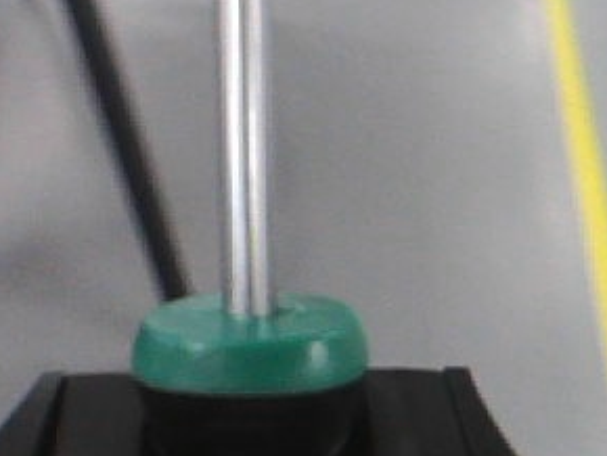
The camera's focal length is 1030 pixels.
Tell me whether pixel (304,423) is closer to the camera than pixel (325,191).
yep
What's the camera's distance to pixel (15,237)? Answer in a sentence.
The camera is 5.5 ft from pixel (15,237).
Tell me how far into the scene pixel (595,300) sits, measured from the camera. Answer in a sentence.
It's about 5.9 ft away.
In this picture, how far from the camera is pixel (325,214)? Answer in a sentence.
I'd estimate 6.1 ft.
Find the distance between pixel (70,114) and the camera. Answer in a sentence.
It's about 6.4 ft away.
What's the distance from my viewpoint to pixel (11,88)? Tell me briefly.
About 6.5 ft from the camera.
